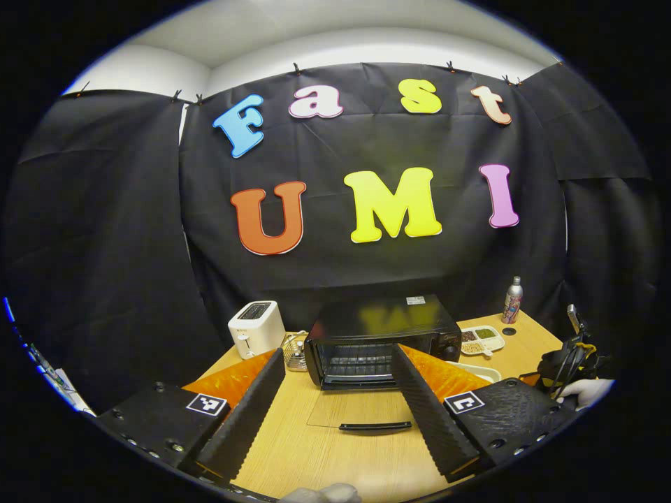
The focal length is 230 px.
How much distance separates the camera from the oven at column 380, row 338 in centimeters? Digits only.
39.1

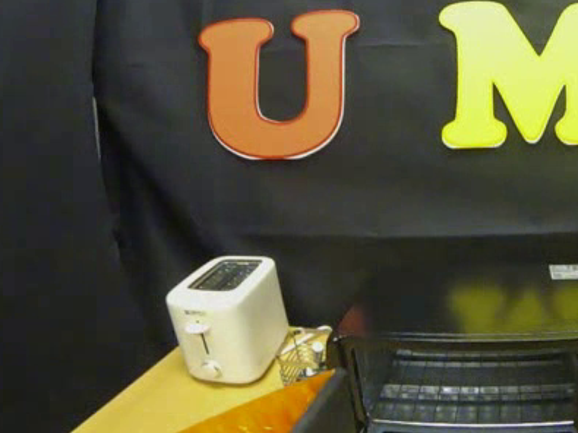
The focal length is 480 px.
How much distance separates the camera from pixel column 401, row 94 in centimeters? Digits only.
74.7

